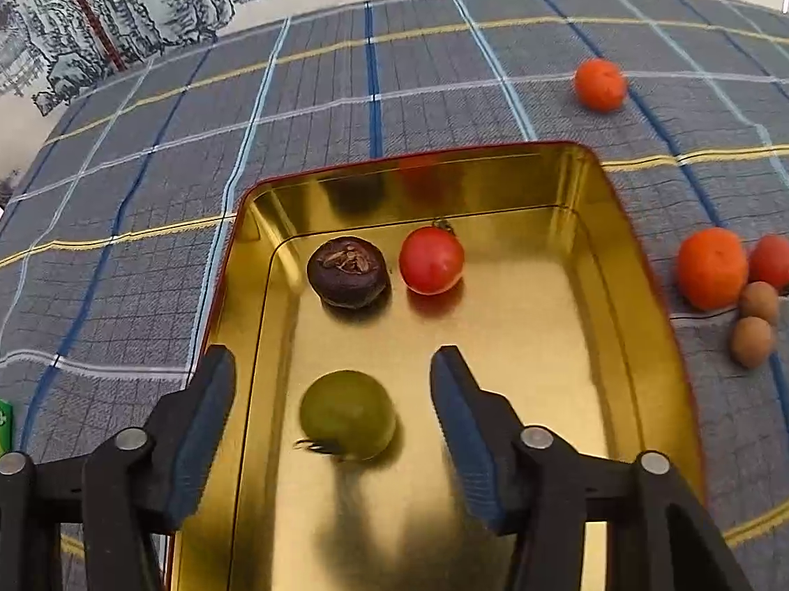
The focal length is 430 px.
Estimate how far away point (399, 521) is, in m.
0.145
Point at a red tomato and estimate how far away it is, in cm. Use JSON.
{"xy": [431, 259], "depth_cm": 18.8}
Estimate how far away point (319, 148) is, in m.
0.301
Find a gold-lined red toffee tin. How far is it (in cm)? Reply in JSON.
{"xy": [637, 261], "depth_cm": 13.8}
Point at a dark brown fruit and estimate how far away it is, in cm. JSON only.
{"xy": [349, 272], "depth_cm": 20.1}
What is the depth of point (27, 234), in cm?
35.5
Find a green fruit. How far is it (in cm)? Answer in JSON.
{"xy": [347, 415], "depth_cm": 14.5}
